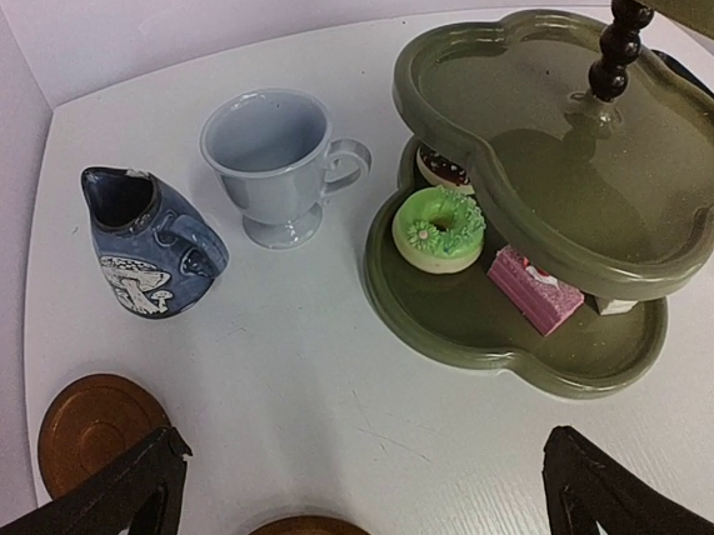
right or left: which way should the brown saucer located at x=101, y=413 be moved, in this photo, to come into line with the gripper? Answer: right
What horizontal direction, left or right, takes the brown saucer located at x=101, y=413 to the green doughnut in this picture? Answer: right
In the image, to move the green doughnut to the brown saucer located at x=101, y=413, is the direction down or up? Answer: down
